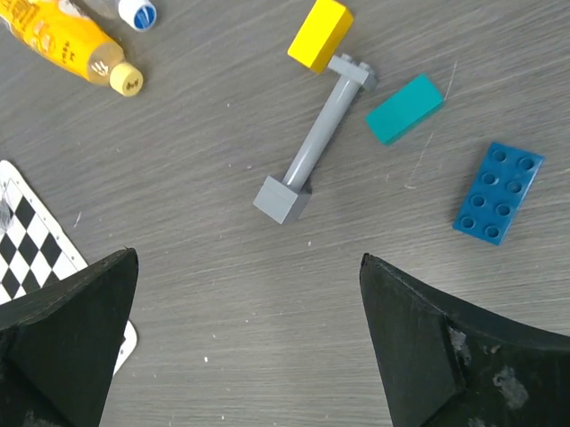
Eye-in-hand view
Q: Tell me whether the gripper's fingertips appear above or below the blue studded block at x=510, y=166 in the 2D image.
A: The gripper's fingertips appear below the blue studded block at x=510, y=166 in the 2D image.
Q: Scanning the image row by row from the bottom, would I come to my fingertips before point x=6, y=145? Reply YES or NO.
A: YES.
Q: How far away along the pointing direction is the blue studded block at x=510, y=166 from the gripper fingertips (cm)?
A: For the fingertips to be even with the blue studded block at x=510, y=166, the arm must advance 10.5 centimeters.
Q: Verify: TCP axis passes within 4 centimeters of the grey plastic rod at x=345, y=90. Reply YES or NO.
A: NO
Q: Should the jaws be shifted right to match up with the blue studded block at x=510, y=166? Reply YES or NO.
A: YES
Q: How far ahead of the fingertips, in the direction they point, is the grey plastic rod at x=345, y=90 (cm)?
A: The gripper's remaining advance to be level with the grey plastic rod at x=345, y=90 is 18.0 centimeters.
